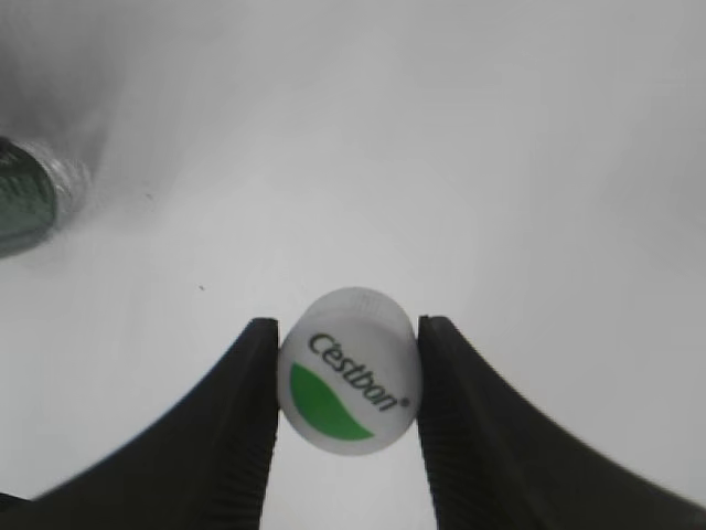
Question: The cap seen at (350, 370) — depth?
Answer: 10.7 centimetres.

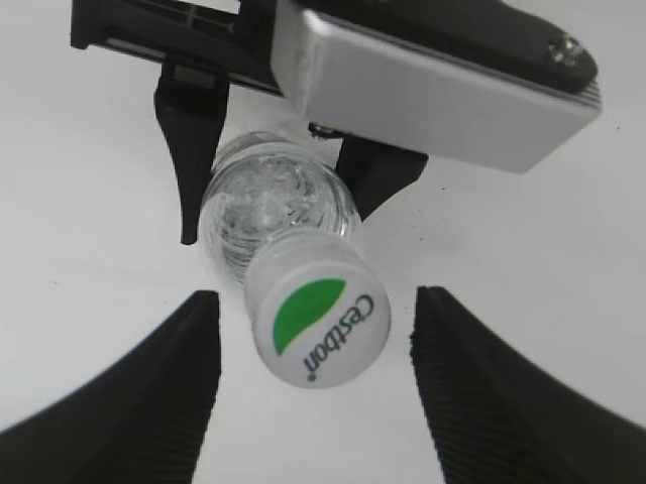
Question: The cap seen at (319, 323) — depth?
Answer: 11.7 centimetres.

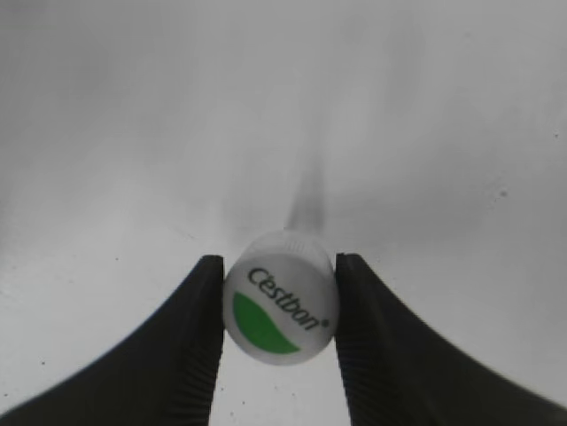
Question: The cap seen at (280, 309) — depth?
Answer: 10.6 centimetres.

